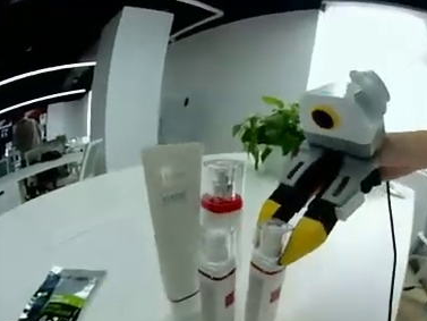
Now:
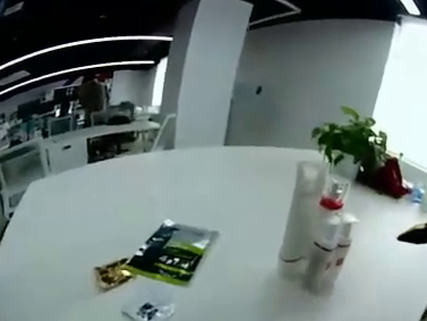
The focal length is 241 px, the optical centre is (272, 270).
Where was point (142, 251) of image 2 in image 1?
[26, 312]
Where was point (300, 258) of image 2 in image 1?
[195, 292]
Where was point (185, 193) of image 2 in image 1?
[84, 227]
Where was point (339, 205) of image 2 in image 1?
[232, 206]
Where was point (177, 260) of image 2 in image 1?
[55, 319]
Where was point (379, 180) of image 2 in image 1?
hidden
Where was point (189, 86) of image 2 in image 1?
[115, 109]
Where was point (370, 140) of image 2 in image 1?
[299, 126]
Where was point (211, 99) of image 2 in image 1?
[138, 118]
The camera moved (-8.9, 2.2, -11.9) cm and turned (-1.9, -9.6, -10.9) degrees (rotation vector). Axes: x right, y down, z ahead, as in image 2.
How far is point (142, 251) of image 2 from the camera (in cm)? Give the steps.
In image 1: (26, 312)
Lens distortion: too large to triangulate
Depth ≈ 37.3 cm
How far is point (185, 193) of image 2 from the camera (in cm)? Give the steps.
In image 1: (84, 227)
Lens distortion: too large to triangulate
Depth ≈ 58.7 cm
